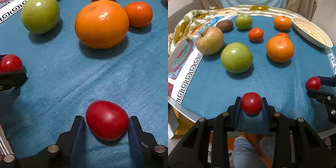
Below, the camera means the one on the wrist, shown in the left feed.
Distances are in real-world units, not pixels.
Distance (the spot at (126, 145), the spot at (94, 105)): 4.5 centimetres
Euclidean the spot at (116, 93)–the spot at (34, 125): 8.7 centimetres
3D dist the spot at (17, 113) to the spot at (26, 163): 8.7 centimetres
greater camera distance (the spot at (34, 125), the spot at (126, 145)): the spot at (34, 125)
